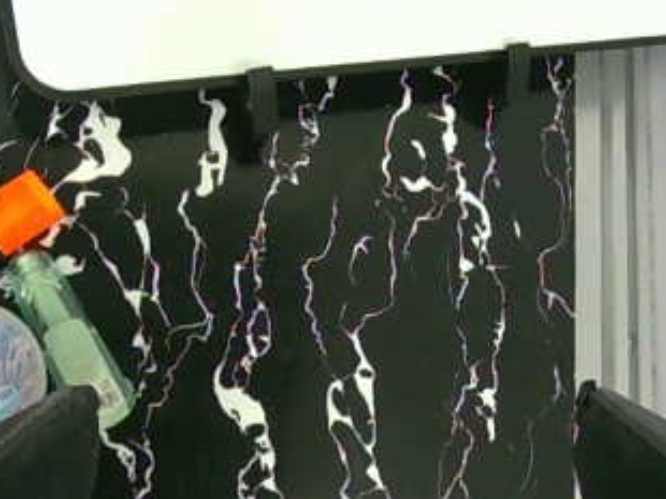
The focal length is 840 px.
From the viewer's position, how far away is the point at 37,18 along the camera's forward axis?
1.201 feet

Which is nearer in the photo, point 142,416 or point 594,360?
point 142,416

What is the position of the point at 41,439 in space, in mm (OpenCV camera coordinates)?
(-43, 28, 122)

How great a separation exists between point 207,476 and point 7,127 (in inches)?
7.33

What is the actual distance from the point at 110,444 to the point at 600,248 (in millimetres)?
290

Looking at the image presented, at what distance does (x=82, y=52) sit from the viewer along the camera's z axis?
378mm

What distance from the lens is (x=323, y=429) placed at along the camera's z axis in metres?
0.398

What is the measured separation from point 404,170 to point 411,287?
0.210 ft

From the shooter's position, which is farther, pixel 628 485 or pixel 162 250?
pixel 162 250

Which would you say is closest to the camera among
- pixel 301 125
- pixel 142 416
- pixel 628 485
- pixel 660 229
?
pixel 628 485

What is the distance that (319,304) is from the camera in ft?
1.363

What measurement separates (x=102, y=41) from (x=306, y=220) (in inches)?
5.01

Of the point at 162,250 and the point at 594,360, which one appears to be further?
the point at 594,360

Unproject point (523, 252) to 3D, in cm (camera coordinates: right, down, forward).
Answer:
(10.4, 0.2, 45.9)

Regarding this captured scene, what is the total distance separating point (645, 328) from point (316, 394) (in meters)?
0.239

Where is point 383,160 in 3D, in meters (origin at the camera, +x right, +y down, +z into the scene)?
(0.027, -0.047, 0.450)

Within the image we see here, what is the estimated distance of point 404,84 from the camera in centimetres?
46.8

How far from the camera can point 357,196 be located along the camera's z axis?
1.440ft

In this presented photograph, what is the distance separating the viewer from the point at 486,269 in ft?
1.473

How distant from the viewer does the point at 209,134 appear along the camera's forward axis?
42.5cm

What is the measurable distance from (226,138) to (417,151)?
104 mm

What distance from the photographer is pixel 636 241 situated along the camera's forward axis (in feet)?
1.776

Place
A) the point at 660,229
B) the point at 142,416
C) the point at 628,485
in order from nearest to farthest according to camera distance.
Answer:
the point at 628,485 → the point at 142,416 → the point at 660,229
